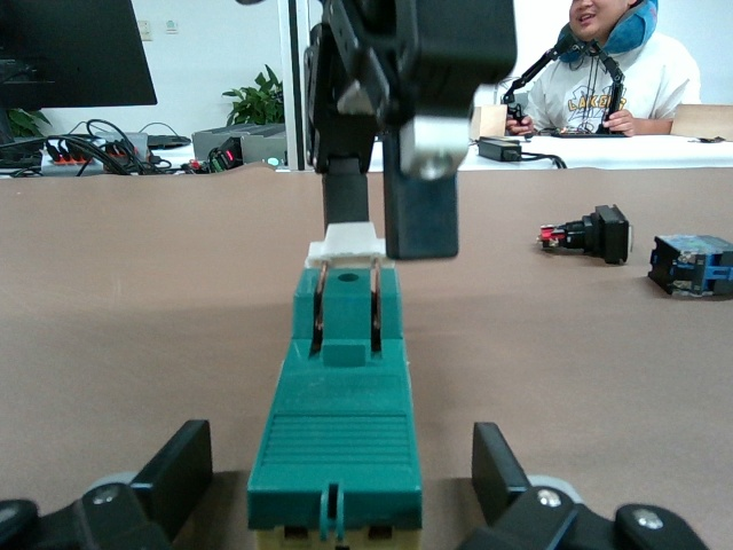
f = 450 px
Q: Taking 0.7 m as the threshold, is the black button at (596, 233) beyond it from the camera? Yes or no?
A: no
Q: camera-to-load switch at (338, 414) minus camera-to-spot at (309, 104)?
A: around -0.082 m
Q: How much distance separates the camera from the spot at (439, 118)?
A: around 0.126 m
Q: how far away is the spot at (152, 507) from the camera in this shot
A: around 0.113 m
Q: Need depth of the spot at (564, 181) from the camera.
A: around 0.617 m
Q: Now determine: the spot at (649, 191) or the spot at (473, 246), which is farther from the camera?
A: the spot at (649, 191)
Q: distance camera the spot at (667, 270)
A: around 0.279 m
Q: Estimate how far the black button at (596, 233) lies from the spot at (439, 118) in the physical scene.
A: around 0.254 m
